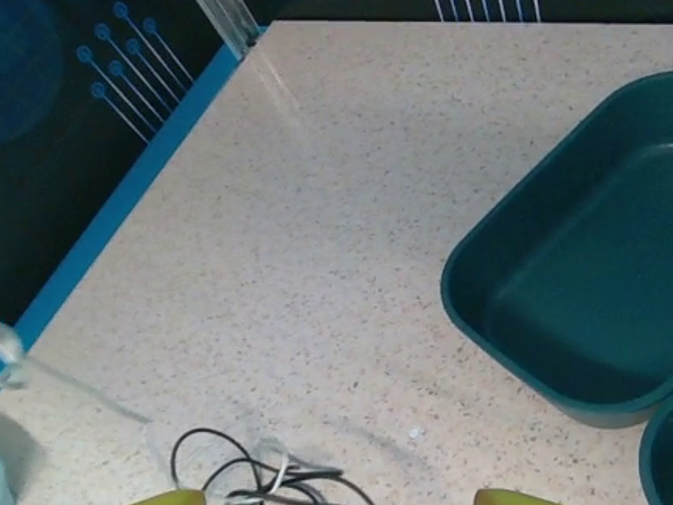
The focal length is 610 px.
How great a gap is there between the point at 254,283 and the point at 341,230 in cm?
9.7

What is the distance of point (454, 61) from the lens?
635 millimetres

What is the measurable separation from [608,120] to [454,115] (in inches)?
6.73

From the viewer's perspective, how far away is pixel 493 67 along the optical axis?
23.86 inches

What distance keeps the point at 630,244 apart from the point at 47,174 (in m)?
0.627

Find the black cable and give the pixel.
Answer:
(306, 499)

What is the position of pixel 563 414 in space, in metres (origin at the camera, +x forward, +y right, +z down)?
(0.394, 0.149, 0.106)

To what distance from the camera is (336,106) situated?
67.6 centimetres

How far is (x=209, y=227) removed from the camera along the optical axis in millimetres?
655

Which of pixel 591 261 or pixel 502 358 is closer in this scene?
pixel 502 358

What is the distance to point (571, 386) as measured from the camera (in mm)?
399

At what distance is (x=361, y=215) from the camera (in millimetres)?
570

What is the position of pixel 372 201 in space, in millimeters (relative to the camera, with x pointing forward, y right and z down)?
(575, 33, -47)

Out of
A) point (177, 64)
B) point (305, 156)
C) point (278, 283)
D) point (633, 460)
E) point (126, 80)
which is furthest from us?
point (177, 64)

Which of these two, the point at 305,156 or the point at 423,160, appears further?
the point at 305,156

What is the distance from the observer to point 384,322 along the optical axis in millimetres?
492

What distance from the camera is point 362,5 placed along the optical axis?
73.1cm

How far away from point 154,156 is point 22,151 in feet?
0.524
